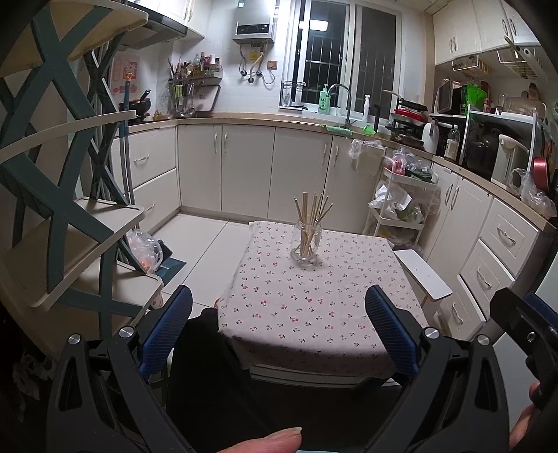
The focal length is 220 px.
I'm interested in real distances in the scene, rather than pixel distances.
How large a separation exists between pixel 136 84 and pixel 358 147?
1941 mm

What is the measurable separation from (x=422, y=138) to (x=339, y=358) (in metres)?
1.764

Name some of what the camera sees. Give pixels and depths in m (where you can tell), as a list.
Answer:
- cherry-print cloth (314, 296): 0.548 m
- clear glass jar (306, 244)

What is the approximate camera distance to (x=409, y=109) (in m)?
1.386

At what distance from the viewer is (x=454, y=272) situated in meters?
0.887

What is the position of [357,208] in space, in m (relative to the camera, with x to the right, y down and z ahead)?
(0.600, -0.136, 1.535)

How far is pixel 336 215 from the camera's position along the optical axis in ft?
5.220

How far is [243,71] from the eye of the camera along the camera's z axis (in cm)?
164.0

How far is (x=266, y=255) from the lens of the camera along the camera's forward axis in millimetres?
680

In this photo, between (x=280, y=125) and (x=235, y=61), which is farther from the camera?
(x=235, y=61)

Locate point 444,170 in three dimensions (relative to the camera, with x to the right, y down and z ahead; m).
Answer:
(1.122, -0.376, 1.082)

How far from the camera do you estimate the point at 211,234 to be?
1.562 meters

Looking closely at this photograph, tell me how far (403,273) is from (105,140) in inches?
35.45

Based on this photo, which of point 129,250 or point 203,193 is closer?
point 129,250

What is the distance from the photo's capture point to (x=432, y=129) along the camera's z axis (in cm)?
125.6

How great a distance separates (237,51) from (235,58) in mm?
85

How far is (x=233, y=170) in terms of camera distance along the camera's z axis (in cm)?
155.1

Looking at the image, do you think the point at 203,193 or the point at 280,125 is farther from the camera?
the point at 203,193
